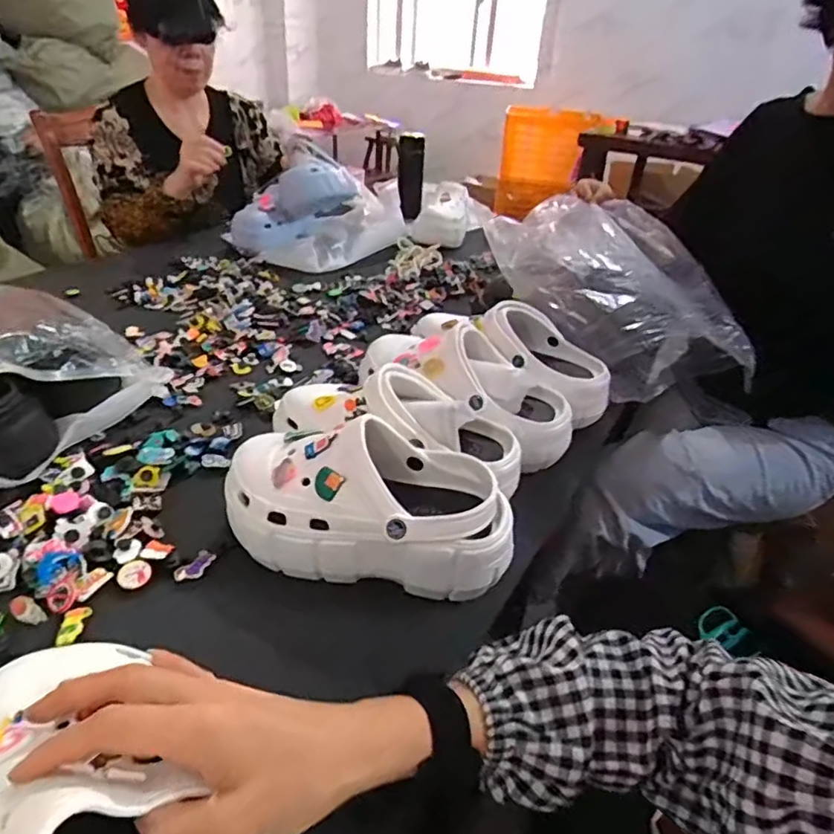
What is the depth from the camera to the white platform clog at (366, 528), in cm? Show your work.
Opposite edges: (224, 482), (513, 528)
Actual span parallel to the image plane ≈ 25.1 cm
Span in the image = √((513 - 224)² + (528 - 482)²) = 293 px
Focal length ≈ 580 px
Distance = focal length · actual span / span in the image = 580 · 25.1 / 293 = 49.7 cm
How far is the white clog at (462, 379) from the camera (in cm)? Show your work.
Opposite edges: (375, 339), (568, 448)
Actual span parallel to the image plane ≈ 25.5 cm
Span in the image = √((568 - 375)² + (448 - 339)²) = 222 px
Distance = focal length · actual span / span in the image = 580 · 25.5 / 222 = 66.6 cm
